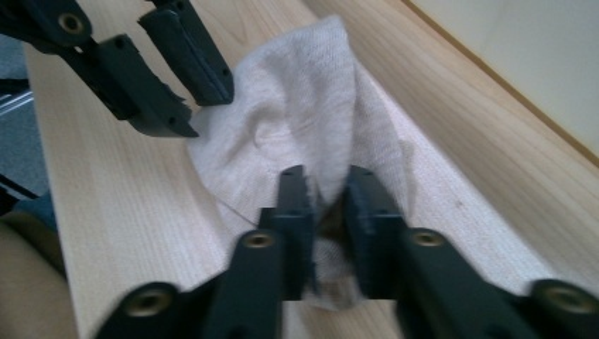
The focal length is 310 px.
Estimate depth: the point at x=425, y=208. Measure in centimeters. 12.5 centimeters
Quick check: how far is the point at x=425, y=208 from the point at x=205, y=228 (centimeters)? 9.4 centimeters
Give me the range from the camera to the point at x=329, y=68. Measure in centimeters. 9.0 centimeters
